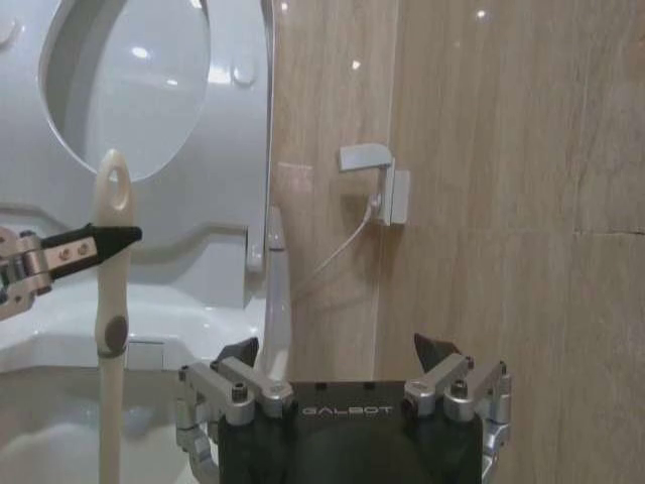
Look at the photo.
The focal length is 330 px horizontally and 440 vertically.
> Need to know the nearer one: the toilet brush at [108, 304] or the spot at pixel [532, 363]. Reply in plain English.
The toilet brush at [108, 304] and the spot at pixel [532, 363] differ in depth, and the closer of them is the toilet brush at [108, 304].
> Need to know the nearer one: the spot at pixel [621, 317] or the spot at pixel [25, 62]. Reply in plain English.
The spot at pixel [621, 317] and the spot at pixel [25, 62] differ in depth, and the closer of them is the spot at pixel [621, 317].
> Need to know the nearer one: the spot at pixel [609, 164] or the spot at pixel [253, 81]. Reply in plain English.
The spot at pixel [609, 164] and the spot at pixel [253, 81] differ in depth, and the closer of them is the spot at pixel [609, 164].
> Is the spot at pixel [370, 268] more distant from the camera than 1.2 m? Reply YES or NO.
NO.
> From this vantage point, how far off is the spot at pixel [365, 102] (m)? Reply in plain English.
Measured from the camera, the spot at pixel [365, 102] is 0.812 m away.
